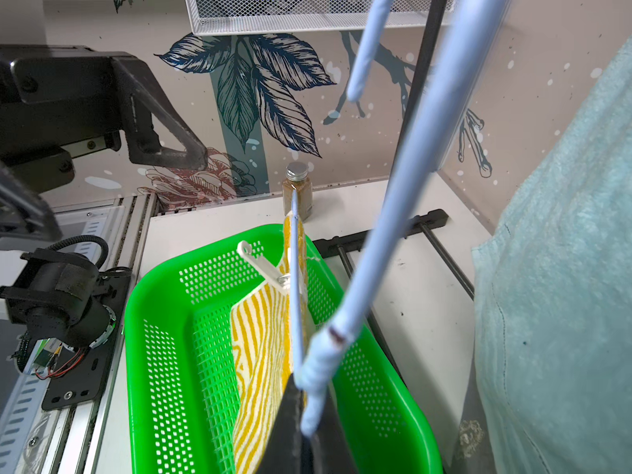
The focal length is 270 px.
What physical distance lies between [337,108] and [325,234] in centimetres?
27.0

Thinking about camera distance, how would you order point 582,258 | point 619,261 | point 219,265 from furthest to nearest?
point 219,265 → point 582,258 → point 619,261

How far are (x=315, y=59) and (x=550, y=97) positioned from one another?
1.380ft

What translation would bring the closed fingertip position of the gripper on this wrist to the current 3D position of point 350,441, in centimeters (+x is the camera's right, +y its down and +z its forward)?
(4.6, 19.1, 24.4)

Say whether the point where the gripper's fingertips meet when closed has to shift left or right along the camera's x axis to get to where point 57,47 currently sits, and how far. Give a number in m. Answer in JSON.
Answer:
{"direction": "left", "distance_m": 0.149}

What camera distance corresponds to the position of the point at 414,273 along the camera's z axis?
50.6 centimetres

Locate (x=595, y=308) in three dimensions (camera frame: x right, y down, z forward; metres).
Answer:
(0.184, 0.044, 0.183)

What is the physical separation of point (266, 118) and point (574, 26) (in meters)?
0.534

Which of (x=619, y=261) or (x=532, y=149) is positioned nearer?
(x=619, y=261)

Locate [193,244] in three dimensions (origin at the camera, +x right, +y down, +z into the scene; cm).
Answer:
(-25.2, 1.4, 53.5)

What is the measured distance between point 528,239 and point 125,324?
0.465 metres

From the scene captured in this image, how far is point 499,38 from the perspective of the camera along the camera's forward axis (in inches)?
21.02

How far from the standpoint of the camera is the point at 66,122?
0.526ft

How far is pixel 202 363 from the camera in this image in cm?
38.8

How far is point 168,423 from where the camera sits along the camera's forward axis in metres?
0.294

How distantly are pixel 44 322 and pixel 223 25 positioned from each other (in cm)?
43.5

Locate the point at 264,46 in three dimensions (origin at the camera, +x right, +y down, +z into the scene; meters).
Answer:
(-0.095, -0.329, 0.484)

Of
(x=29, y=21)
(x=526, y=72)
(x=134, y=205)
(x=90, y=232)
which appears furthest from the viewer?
(x=134, y=205)

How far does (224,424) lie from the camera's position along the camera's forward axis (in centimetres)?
34.3

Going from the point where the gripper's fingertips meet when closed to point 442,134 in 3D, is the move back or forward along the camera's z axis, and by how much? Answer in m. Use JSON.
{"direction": "back", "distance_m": 0.060}

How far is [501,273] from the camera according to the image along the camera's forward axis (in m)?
0.304

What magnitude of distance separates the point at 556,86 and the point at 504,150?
0.128 m

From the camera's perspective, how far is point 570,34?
42.8cm

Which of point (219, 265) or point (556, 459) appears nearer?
point (556, 459)

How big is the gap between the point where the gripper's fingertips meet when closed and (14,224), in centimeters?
14.0

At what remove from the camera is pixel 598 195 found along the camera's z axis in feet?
0.616
